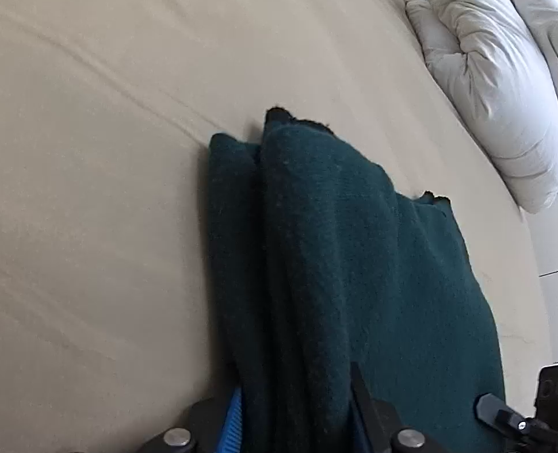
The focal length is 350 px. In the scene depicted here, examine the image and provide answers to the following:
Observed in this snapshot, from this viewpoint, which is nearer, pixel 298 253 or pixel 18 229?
pixel 18 229

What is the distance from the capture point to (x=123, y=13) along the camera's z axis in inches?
5.27

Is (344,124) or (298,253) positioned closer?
(298,253)

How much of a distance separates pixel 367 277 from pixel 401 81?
1.176 ft

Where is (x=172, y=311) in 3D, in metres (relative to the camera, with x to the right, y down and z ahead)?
(-0.036, 0.028, 0.111)

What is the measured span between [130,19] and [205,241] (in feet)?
0.375

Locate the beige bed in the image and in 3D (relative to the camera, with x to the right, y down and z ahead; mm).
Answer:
(32,141), at (-80, -31, 92)

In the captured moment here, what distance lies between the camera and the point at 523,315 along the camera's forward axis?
58.2 centimetres

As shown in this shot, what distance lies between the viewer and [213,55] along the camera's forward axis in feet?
0.555

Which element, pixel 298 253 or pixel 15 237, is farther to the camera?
pixel 298 253

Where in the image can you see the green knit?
(348,256)

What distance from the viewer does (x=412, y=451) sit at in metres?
0.063

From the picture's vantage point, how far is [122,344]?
0.095 m

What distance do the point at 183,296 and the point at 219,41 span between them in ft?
0.469

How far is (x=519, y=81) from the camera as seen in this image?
20.59 inches

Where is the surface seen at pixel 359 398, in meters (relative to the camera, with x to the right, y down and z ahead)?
(0.024, 0.050, 0.093)

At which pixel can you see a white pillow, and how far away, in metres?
(498, 72), 0.521 metres

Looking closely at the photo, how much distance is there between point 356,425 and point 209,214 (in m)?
0.091

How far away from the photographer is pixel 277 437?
0.312 feet

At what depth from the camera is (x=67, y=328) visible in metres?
0.085
